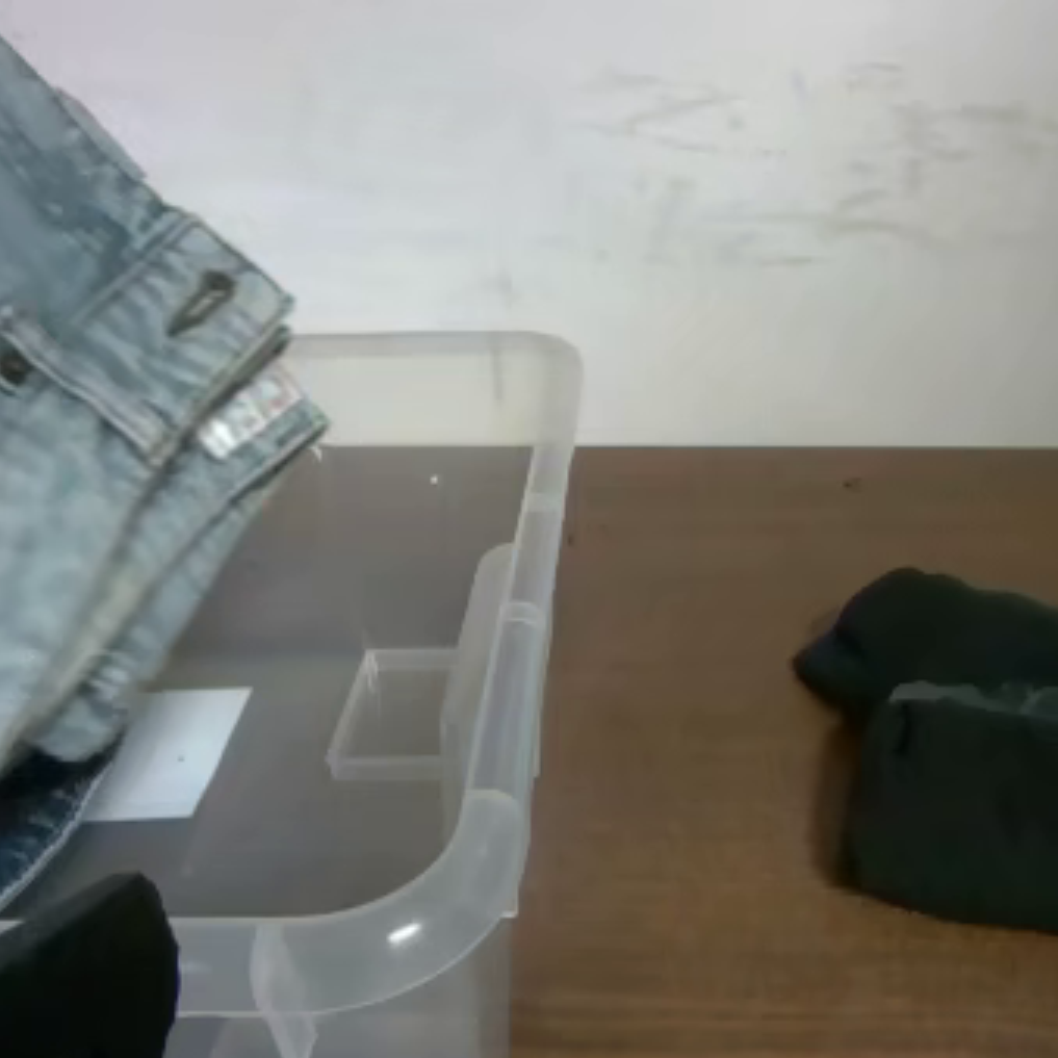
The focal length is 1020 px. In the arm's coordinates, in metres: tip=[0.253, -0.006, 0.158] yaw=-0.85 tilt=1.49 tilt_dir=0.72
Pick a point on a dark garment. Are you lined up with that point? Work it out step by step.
Dark garment: pixel (928, 628)
Spot straight below the gripper: below the image
Offset right in the image: about 0.104 m
Offset up in the image: about 0.261 m
Image right, in the arm's axes = (cos(yaw), sin(yaw)) = (cos(-0.85), sin(-0.85)) = (0.660, -0.751)
Image up, in the arm's axes = (-sin(yaw), cos(yaw)) = (0.751, 0.660)
Move = offset right * image right + offset up * image up = 0.104 * (0.660, -0.751) + 0.261 * (0.751, 0.660) = (0.265, 0.094) m
Target = tip + move = (0.253, -0.006) + (0.265, 0.094) = (0.518, 0.088) m
Length of the move = sqrt(0.265^2 + 0.094^2) = 0.281 m
Lined up (within 0.02 m)? 0.281 >= 0.02, so no
